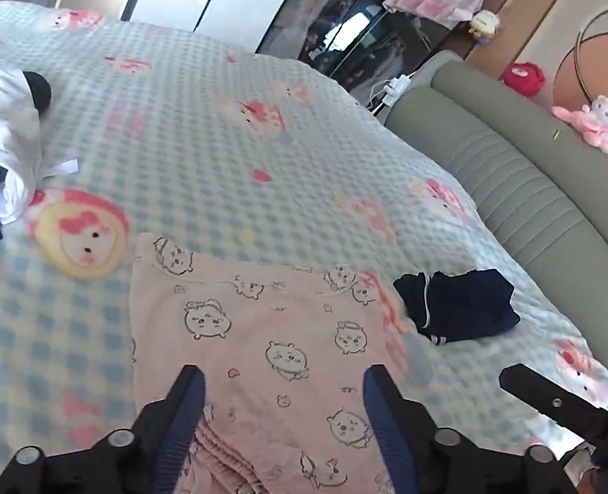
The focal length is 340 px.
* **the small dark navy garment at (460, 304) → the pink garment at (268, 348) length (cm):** 35
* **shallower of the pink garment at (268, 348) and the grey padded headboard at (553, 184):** pink garment
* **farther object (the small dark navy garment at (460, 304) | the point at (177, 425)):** small dark navy garment at (460, 304)
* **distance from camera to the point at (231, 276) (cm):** 33
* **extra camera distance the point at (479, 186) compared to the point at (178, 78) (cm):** 30
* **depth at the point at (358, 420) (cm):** 28
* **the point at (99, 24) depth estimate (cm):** 72
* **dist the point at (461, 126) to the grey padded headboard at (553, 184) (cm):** 44
